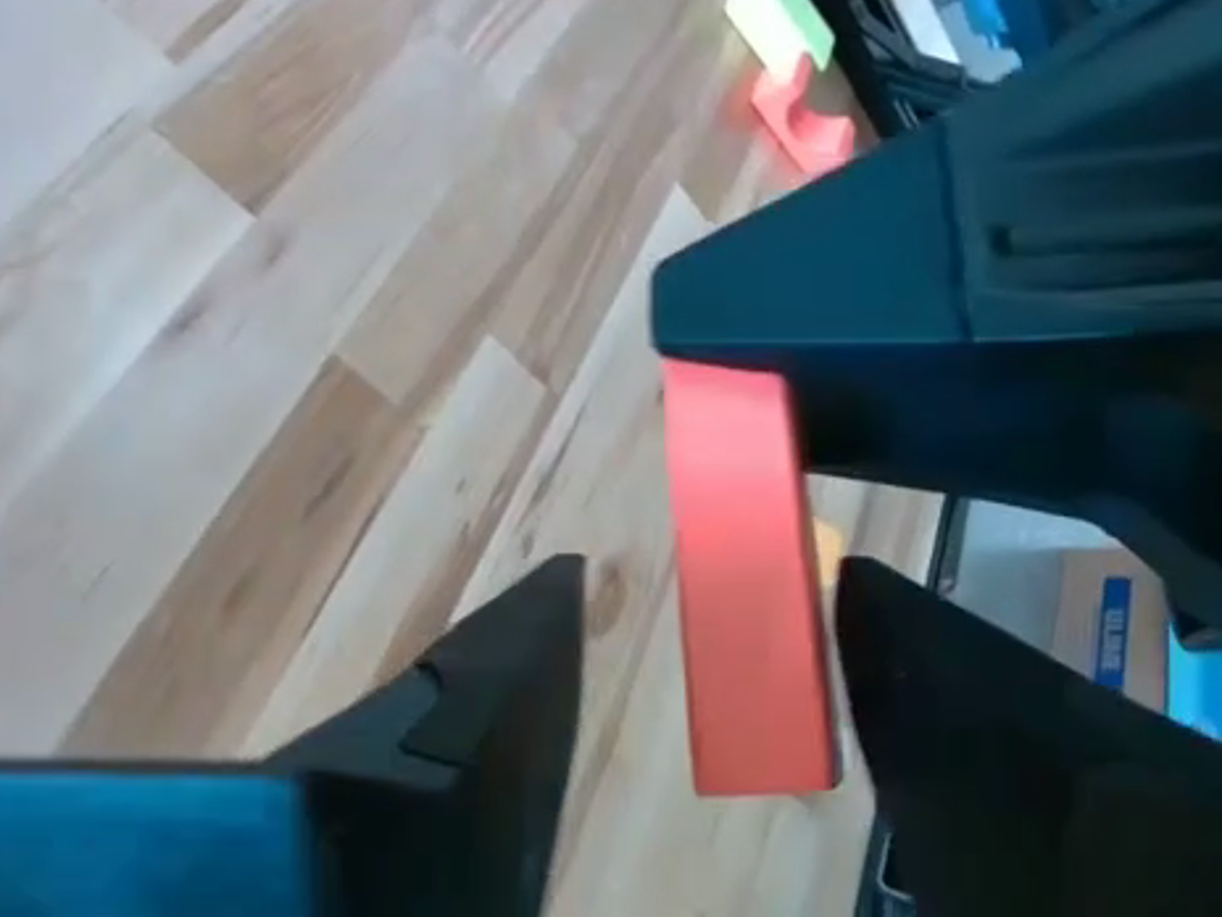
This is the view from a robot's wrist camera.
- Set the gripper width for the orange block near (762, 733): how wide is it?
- 0.015 meters wide.
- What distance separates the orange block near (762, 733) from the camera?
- Roughly 0.090 meters from the viewpoint.
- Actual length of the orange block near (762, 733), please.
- Somewhere around 0.047 meters.
